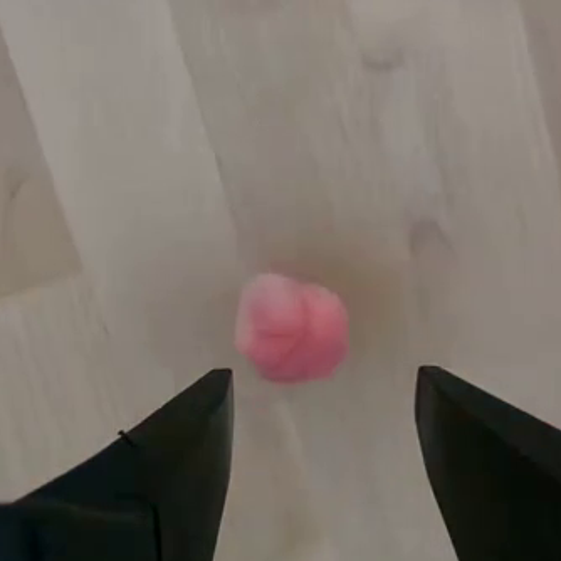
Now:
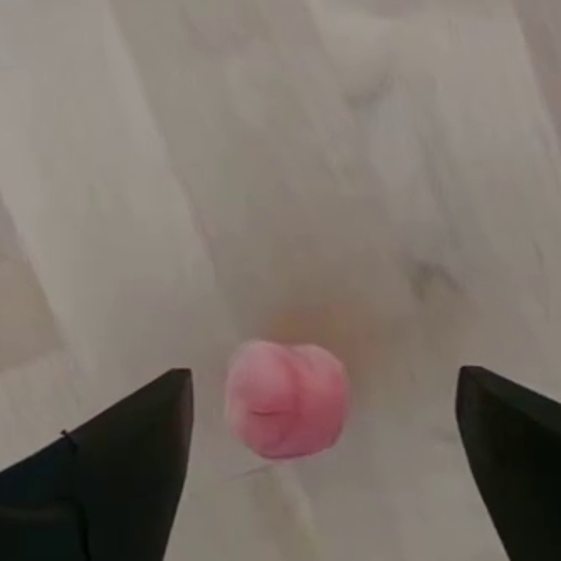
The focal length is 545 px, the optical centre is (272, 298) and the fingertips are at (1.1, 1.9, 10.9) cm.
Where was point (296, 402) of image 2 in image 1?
[303, 327]
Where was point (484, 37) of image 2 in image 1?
[490, 24]
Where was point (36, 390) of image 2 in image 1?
[50, 311]
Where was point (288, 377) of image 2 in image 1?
[298, 304]
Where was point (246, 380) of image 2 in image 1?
[257, 306]
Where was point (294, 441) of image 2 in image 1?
[295, 366]
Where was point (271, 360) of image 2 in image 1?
[282, 289]
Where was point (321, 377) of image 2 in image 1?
[327, 307]
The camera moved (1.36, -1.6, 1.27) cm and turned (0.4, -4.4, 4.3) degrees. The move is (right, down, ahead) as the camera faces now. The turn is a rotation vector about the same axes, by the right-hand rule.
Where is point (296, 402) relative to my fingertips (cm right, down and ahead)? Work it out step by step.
Match in image 1: (303, 327)
Lens distortion: small
Corrected for the turn = (303, 327) rotated by (-0.4, 4.4, -4.3) degrees = (347, 327)
Disparity in y = 327 - 402 = -75 px
Pixels from centre = 327 - 298 = 29 px
Depth = (focal length * move down - pixels from centre * move ahead) / disparity = (545 * (-1.6) - 29 * 1.27) / (-75) = (-872 - 36.83) / (-75) = -908.83 / (-75) = 12.1 cm
Right of the camera = (x - centre x) * depth / focal length = (296 - 272) * 12.1 / 545 = 0.5 cm
Down from the camera = (y - centre y) * depth / focal length = (402 - 298) * 12.1 / 545 = 2.3 cm
From the fingertips = (right, down, depth) - fingertips = (0.5, 2.3, 12.1) - (1.1, 1.9, 10.9) = (-0.6, 0.4, 1.2) cm
If I closed now, would that point be between the fingertips? maybe
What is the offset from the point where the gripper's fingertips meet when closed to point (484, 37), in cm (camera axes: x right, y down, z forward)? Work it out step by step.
Match in image 1: (490, 24)
Lens distortion: small
Corrected for the turn = (490, 24) rotated by (-0.4, 4.4, -4.3) degrees = (517, 2)
Disparity in y = 2 - 37 = -35 px
Pixels from centre = 2 - 298 = -296 px
Depth = (focal length * move down - pixels from centre * move ahead) / disparity = (545 * (-1.6) - (-296) * 1.27) / (-35) = (-872 - (-375.92)) / (-35) = -496.08 / (-35) = 14.2 cm
Right of the camera = (x - centre x) * depth / focal length = (484 - 272) * 14.2 / 545 = 5.5 cm
Down from the camera = (y - centre y) * depth / focal length = (37 - 298) * 14.2 / 545 = -6.8 cm
From the fingertips = (right, down, depth) - fingertips = (5.5, -6.8, 14.2) - (1.1, 1.9, 10.9) = (4.4, -8.7, 3.3) cm
If I closed now, would that point be between the fingertips? no
